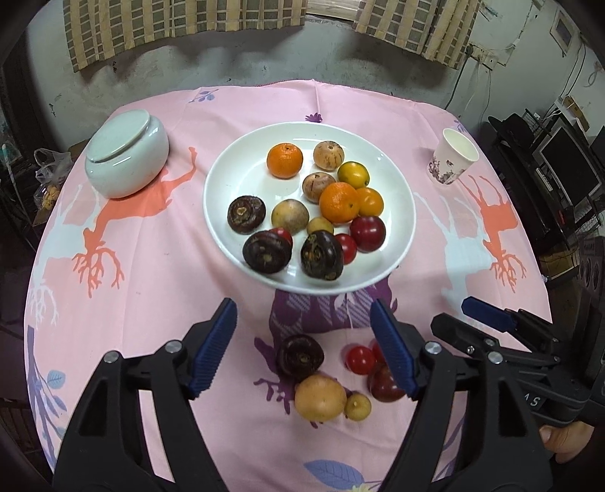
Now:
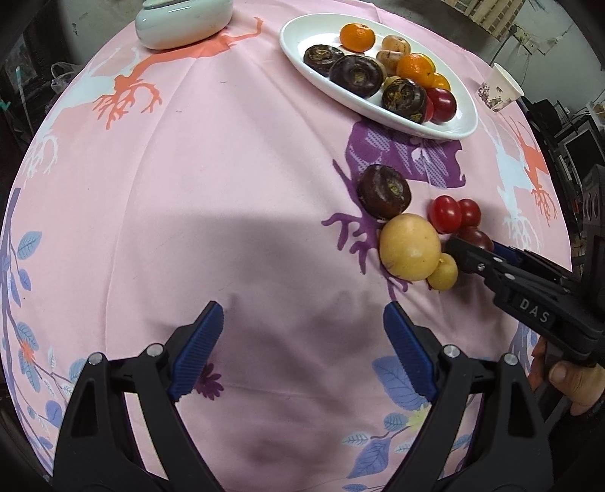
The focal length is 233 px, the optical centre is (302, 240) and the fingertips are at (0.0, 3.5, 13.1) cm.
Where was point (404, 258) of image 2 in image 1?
[311, 410]
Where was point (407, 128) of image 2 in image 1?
[321, 291]
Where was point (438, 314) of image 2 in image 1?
[359, 433]
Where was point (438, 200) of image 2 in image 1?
[352, 352]
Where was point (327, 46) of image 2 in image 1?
[247, 198]
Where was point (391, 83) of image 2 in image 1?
[308, 237]
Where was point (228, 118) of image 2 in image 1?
[175, 300]
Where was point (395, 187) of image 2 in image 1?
[305, 357]
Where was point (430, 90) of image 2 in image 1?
[355, 222]
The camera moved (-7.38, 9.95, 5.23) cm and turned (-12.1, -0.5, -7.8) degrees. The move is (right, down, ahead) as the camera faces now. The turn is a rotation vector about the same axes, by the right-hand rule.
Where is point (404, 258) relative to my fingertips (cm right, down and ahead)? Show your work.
Same point in image 1: (311, 410)
Lens distortion: too large to triangulate
Estimated depth ≈ 13.3 cm
Right of the camera ≈ 6.2 cm
Down from the camera ≈ 1.1 cm
From the fingertips = (right, down, depth) − fingertips = (6.2, 1.1, 13.3) − (0.0, 3.5, 13.1) = (6.2, -2.4, 0.2) cm
Is that point where the fingertips would close? no
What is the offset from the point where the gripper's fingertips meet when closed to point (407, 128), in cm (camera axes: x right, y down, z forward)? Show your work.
Same point in image 1: (321, 291)
Lens distortion: too large to triangulate
Estimated depth ≈ 16.7 cm
Right of the camera ≈ 9.0 cm
Down from the camera ≈ -9.5 cm
From the fingertips = (right, down, depth) − fingertips = (9.0, -9.5, 16.7) − (0.0, 3.5, 13.1) = (9.0, -13.0, 3.6) cm
Is that point where the fingertips would close? no
